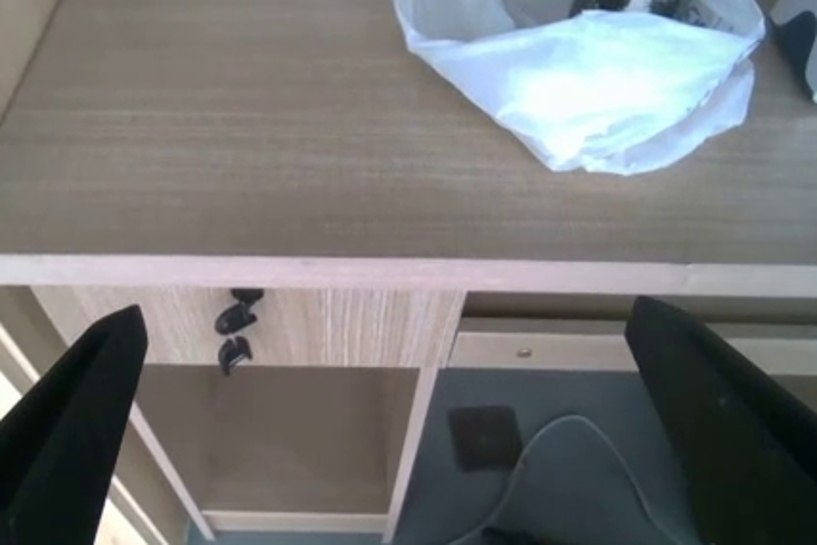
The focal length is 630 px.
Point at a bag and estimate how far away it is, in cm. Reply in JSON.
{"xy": [613, 87], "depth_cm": 34.4}
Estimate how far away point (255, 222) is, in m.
0.358
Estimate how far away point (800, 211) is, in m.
0.371
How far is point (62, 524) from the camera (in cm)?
9.2
